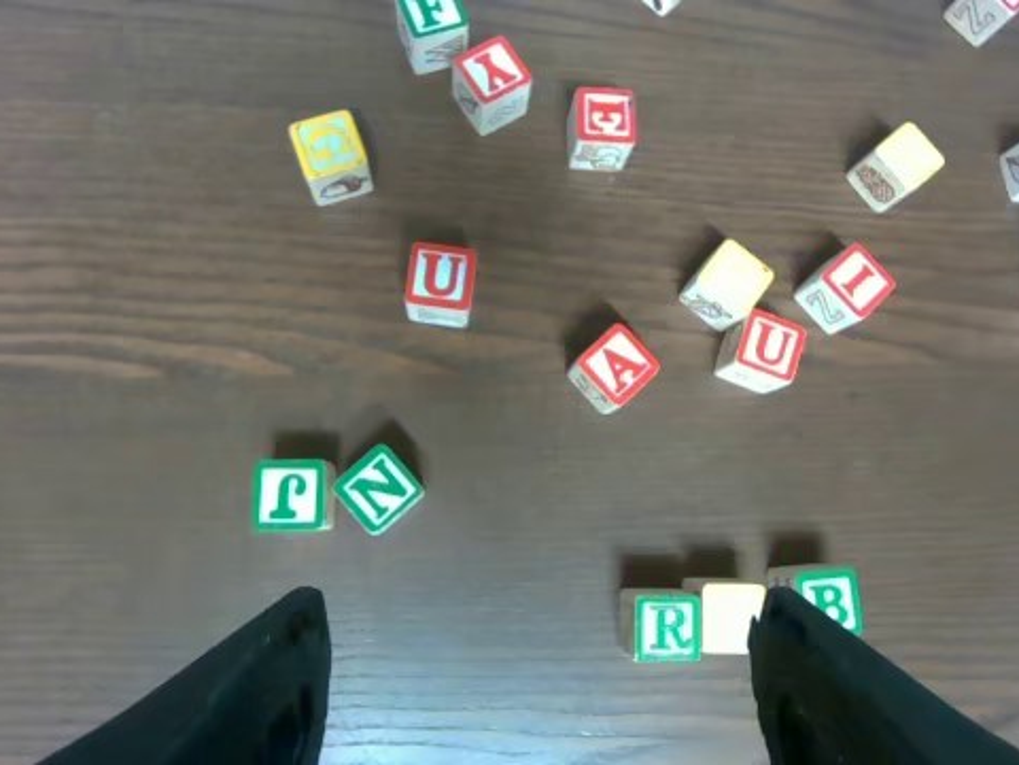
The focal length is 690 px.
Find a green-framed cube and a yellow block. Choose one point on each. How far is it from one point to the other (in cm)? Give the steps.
Green-framed cube: pixel (661, 613), depth ≈ 30.5 cm
Yellow block: pixel (330, 149), depth ≈ 32.6 cm
Offset across the image ≈ 26.2 cm
Depth offset = 32.6 - 30.5 = 2.1 cm
Straight-line distance = sqrt(offset across the image^2 + depth offset^2) = sqrt(26.2^2 + 2.1^2) = 26.3 cm
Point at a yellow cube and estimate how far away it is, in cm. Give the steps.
Pixel: (905, 160)
Edges: (877, 146), (914, 190)
Size in pixels = sqrt((914 - 877)^2 + (190 - 146)^2) = 57 px
Actual size ≈ 3.1 cm
Depth = focal length * actual size / size in pixels = 690 * 3.1 / 57 = 37.5 cm
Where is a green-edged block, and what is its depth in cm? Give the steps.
Pixel: (376, 489)
Edges: (355, 464), (400, 515)
Size in pixels = sqrt((400 - 355)^2 + (515 - 464)^2) = 68 px
Actual size ≈ 3.0 cm
Depth = focal length * actual size / size in pixels = 690 * 3.0 / 68 = 30.4 cm
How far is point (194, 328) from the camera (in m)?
0.333
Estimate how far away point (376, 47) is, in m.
0.372
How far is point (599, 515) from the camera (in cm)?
34.0
